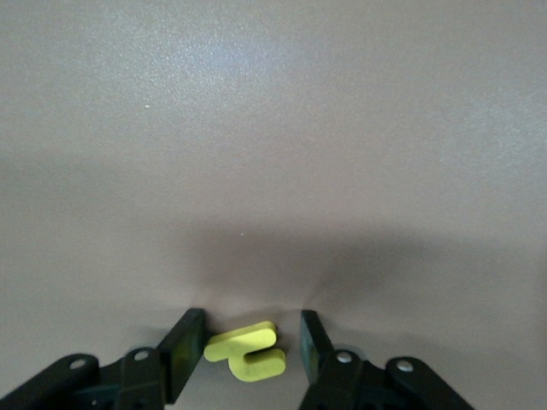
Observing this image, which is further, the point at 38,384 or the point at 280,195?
the point at 280,195

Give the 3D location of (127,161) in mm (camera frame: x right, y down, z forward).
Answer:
(-65, -20, 145)

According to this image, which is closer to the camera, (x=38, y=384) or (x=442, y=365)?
(x=38, y=384)

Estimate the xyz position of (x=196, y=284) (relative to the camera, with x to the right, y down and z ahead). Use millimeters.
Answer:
(-37, 36, 152)

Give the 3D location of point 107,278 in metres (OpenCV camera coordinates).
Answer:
(-0.078, 0.033, 0.152)

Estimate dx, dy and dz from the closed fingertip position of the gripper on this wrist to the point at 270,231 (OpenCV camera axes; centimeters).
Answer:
(0.9, -4.8, -1.5)

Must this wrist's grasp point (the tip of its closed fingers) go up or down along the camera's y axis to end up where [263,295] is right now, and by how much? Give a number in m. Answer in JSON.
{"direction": "up", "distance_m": 0.019}

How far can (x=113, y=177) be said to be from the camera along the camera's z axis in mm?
146

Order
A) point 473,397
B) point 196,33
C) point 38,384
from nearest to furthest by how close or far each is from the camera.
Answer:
point 38,384 → point 196,33 → point 473,397

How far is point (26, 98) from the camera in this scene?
14.2cm

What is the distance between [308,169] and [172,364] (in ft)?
0.305

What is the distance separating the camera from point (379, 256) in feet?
0.491

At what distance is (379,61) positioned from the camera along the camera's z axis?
13.9 centimetres

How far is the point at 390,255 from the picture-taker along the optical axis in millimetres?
150

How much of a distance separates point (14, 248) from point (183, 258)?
7.8 centimetres

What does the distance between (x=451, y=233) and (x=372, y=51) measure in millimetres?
87

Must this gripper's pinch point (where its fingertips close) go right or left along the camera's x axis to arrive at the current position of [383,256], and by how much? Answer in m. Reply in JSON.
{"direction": "right", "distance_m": 0.060}

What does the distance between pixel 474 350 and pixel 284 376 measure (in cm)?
9.1

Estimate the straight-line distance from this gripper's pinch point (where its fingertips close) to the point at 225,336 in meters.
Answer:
0.019

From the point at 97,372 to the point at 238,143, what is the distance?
9.9 cm

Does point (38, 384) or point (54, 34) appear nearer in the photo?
point (38, 384)

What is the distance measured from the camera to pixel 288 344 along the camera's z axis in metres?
0.156

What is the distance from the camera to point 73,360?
0.109 m

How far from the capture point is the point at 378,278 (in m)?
0.151

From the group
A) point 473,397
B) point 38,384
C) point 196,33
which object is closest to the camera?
point 38,384

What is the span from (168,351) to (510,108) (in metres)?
0.170

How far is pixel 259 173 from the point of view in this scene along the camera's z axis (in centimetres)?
14.5
